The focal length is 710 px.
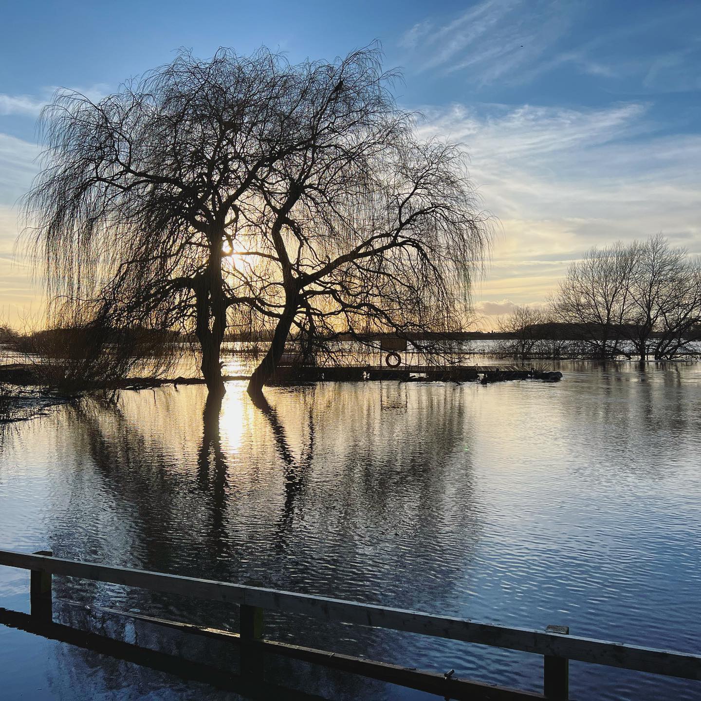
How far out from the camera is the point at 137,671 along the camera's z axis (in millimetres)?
4332

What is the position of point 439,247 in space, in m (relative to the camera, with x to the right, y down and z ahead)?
(2.25, -2.61, 17.80)

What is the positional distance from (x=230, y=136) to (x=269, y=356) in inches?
279

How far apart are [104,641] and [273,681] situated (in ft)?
4.18

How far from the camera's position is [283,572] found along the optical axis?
6.03 meters

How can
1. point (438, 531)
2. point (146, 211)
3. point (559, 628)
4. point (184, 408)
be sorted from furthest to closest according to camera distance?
1. point (184, 408)
2. point (146, 211)
3. point (438, 531)
4. point (559, 628)

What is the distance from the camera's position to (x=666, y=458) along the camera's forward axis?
446 inches

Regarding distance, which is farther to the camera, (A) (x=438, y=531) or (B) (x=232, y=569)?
(A) (x=438, y=531)

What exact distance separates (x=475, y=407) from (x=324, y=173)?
809 centimetres

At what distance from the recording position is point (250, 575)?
5.94 meters

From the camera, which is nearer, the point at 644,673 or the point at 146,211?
the point at 644,673

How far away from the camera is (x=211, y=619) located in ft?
16.8

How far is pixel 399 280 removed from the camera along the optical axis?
17.7 metres

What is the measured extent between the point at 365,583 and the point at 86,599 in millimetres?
2193

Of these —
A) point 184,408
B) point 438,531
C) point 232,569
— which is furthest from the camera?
point 184,408

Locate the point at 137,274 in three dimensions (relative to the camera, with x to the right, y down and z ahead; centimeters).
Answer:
(-395, -140, 1306)

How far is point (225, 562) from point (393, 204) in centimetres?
1299

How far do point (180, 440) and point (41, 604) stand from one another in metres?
8.96

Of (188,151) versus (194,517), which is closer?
(194,517)

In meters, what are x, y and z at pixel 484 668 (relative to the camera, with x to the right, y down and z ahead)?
(0.82, 1.95, 4.33)

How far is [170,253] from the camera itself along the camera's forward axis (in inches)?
522

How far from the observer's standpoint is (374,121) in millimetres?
16891

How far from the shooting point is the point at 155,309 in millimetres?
14180
